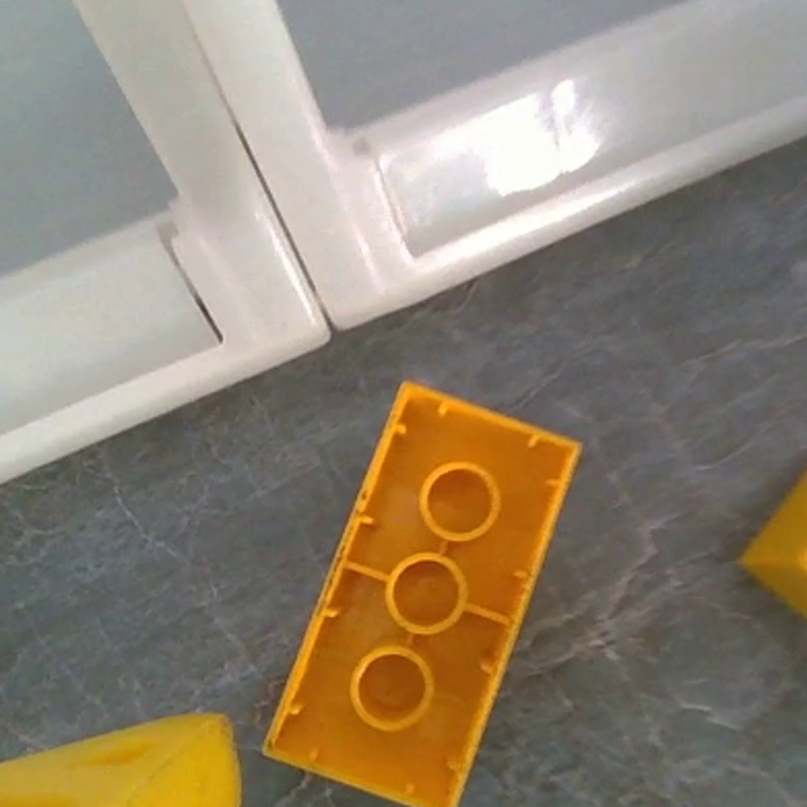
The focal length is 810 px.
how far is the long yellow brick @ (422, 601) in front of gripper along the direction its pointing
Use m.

Something like 0.041 m.

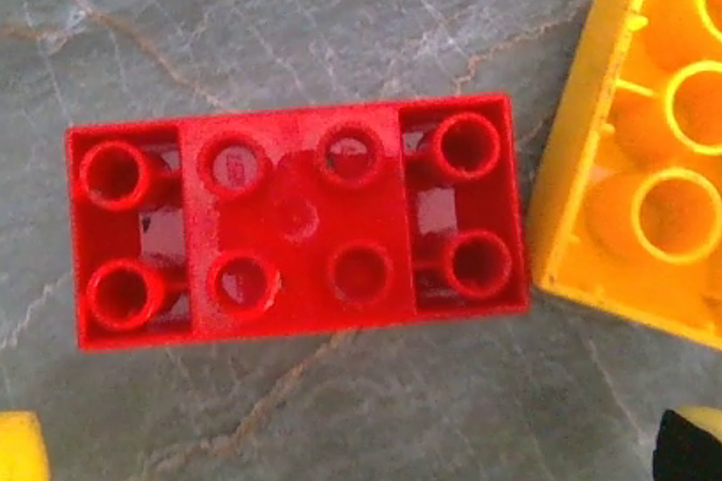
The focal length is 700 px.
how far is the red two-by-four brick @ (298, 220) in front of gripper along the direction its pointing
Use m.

Something like 0.013 m.

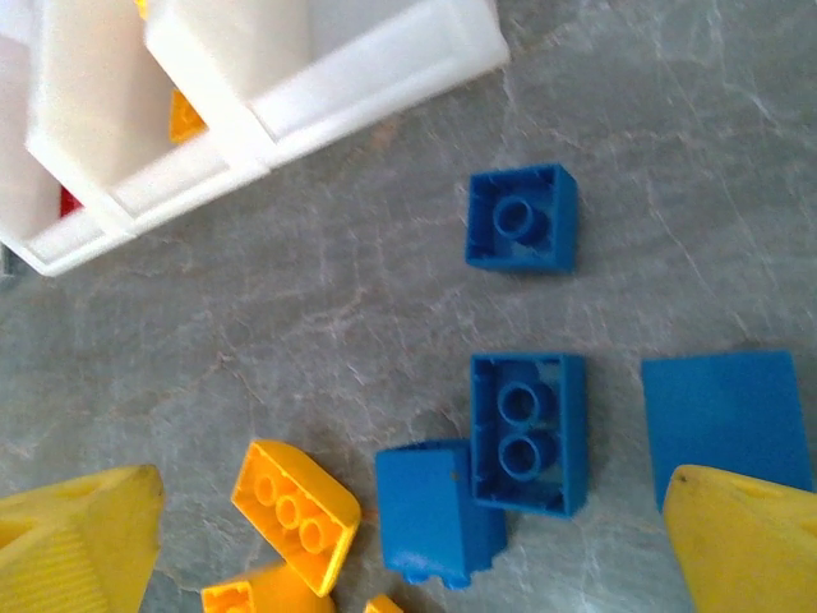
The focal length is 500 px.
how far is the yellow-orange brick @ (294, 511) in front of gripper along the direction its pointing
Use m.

Something like 0.083 m.

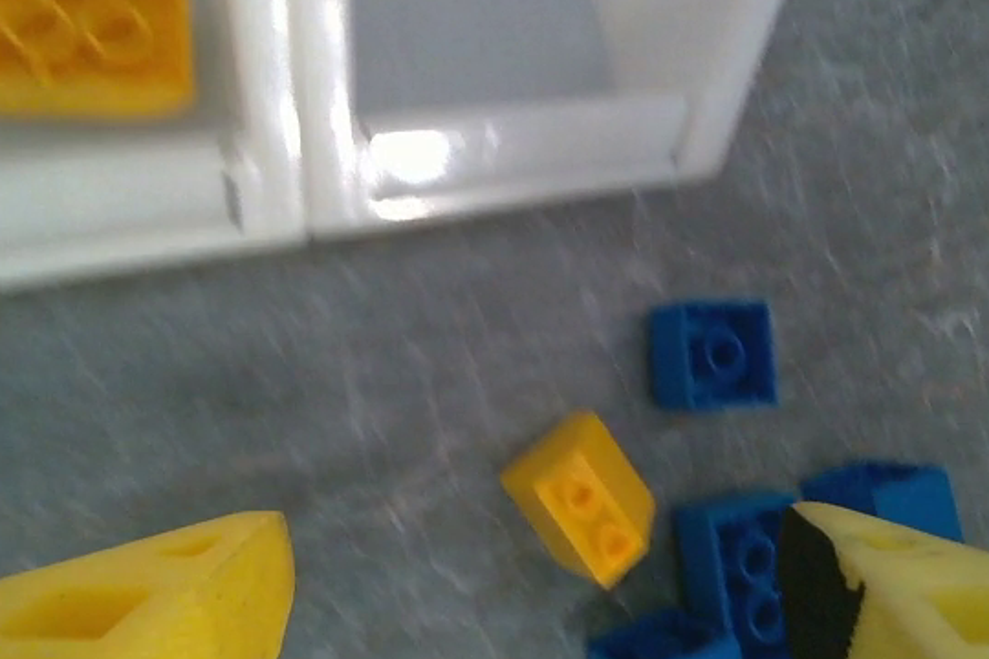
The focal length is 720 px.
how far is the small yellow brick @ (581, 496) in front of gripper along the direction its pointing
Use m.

Something like 0.073 m.

